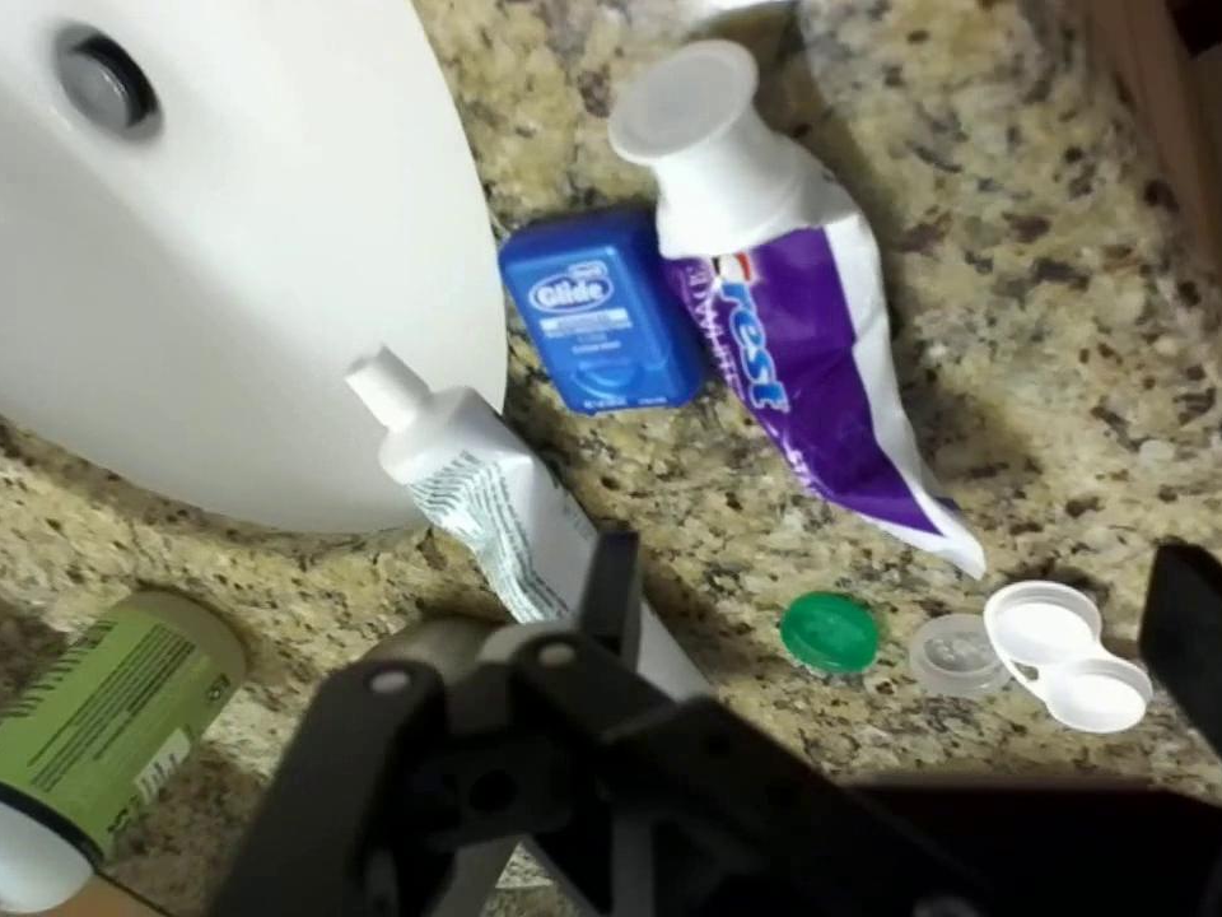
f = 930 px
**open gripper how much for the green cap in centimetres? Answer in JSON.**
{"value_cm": 3.4}

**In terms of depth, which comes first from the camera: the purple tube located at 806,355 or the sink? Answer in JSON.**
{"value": "purple tube"}

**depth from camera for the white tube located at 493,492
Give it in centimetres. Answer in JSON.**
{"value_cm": 27.4}

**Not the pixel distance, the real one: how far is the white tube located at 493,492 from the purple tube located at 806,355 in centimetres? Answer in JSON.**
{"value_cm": 11.1}

